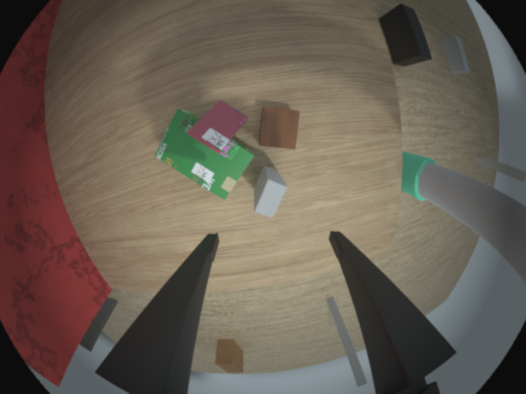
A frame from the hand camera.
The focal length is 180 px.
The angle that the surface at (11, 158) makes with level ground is 90 deg.
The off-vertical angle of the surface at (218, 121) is 44 deg.
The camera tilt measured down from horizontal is 69 deg.
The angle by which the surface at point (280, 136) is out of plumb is 90 deg.
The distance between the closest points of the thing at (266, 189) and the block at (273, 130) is 3.0 centimeters.
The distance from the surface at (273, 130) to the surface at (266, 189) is 7.4 centimeters.
